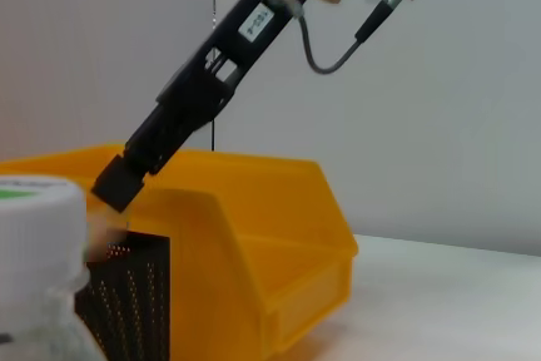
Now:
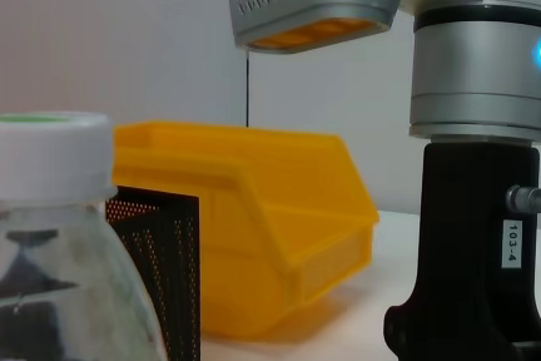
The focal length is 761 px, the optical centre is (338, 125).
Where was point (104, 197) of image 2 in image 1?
[75, 286]
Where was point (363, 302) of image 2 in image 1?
[343, 340]
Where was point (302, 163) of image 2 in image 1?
[277, 191]
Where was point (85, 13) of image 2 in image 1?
[43, 28]
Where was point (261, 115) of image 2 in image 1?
[228, 134]
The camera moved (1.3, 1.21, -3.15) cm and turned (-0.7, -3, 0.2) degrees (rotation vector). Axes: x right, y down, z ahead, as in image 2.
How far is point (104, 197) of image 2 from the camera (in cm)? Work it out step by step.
Same point in image 1: (75, 286)
Lens distortion: small
Corrected for the turn = (75, 286) rotated by (0.7, 3, -0.2) degrees = (120, 275)
Parallax in y = 275 − 197 = 78 px
Pixels from centre = 275 − 125 = 150 px
Depth = (focal length × move down − pixels from centre × move ahead) / parallax = (761 × 1.21 − 150 × (-3.15)) / 78 = (920.81 − (-472.5)) / 78 = 1393.31 / 78 = 17.9 cm
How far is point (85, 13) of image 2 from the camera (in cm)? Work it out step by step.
Same point in image 1: (43, 28)
Lens distortion: small
Corrected for the turn = (43, 28) rotated by (0.7, 3, -0.2) degrees = (87, 21)
Parallax in y = 21 − 13 = 8 px, too small to triangulate
Depth ≈ 67.0 cm
